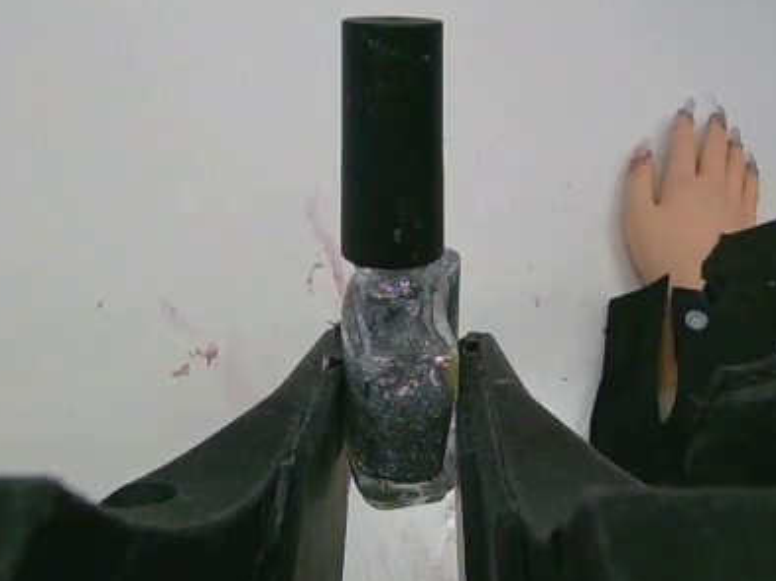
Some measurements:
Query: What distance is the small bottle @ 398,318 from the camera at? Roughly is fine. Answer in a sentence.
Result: The z-distance from the camera to the small bottle @ 398,318 is 11 centimetres.
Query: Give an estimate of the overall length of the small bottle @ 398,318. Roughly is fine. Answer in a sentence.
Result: The span of the small bottle @ 398,318 along its longest direction is 7 centimetres.
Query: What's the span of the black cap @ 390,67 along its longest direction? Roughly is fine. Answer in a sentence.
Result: At full length, the black cap @ 390,67 measures close to 3 centimetres.
